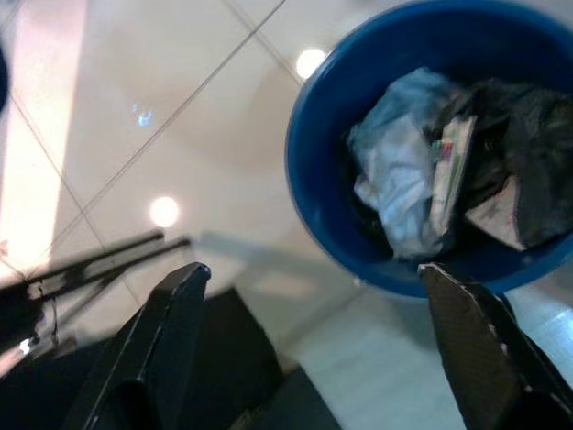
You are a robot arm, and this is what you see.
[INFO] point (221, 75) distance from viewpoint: 83.2 centimeters.
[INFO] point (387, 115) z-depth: 49.5 centimeters.
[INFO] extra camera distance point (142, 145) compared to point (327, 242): 48.9 centimeters.
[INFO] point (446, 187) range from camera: 46.2 centimeters.
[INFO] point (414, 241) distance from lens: 48.2 centimeters.
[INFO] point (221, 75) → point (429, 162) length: 54.6 centimeters.
